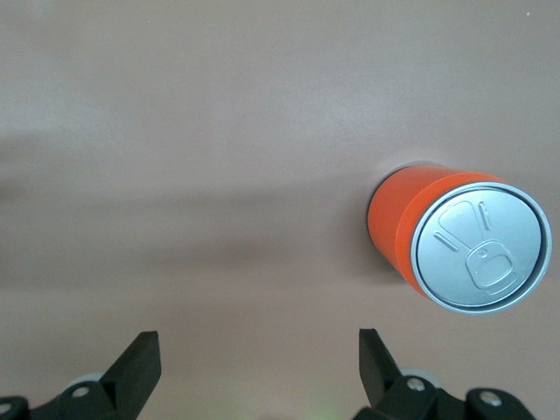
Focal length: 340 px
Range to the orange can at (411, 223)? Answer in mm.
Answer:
416 mm.
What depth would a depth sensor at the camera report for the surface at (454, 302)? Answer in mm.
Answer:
417 mm.
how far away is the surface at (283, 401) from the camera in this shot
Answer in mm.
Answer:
685 mm.
